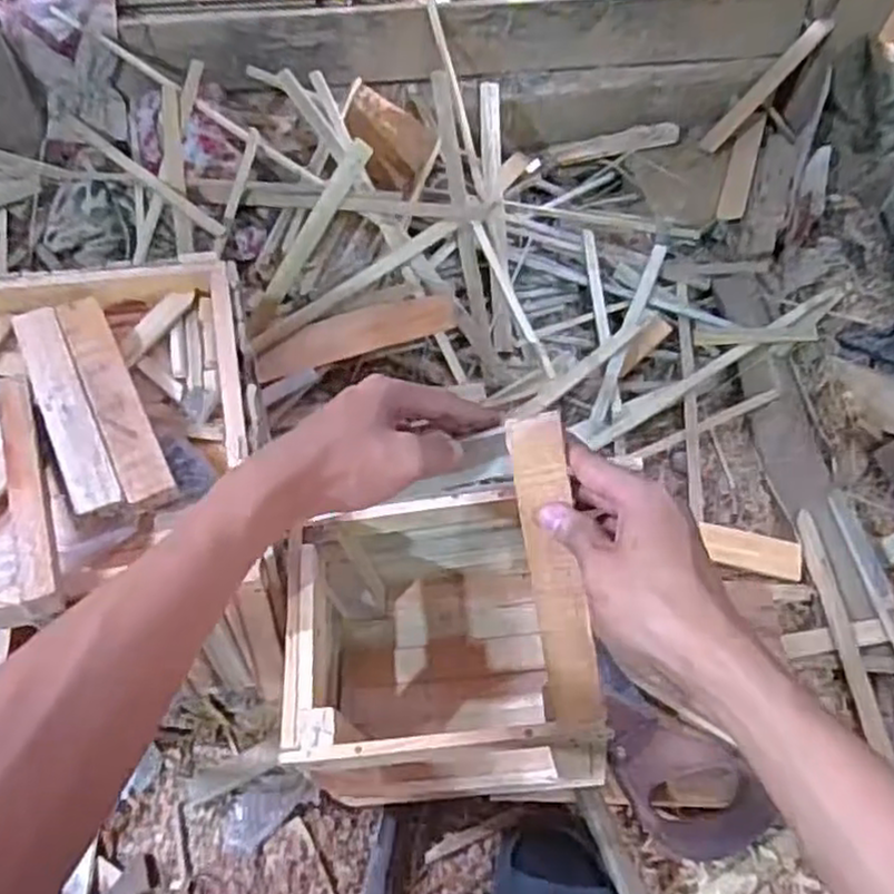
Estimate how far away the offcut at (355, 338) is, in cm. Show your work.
Endpoints: (255, 362), (456, 305)
Physical size ≈ 23.1 cm
Size in the image = √((456 - 255)² + (362 - 305)²) = 209 px
Focal length ≈ 810 px
Distance = focal length · physical size / size in the image = 810 · 23.1 / 209 = 89.5 cm
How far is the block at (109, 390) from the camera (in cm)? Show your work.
Endpoints: (78, 299), (155, 503)
Physical size ≈ 14.9 cm
Size in the image = √((155 - 78)² + (503 - 299)²) = 218 px
Distance = focal length · physical size / size in the image = 810 · 14.9 / 218 = 55.4 cm
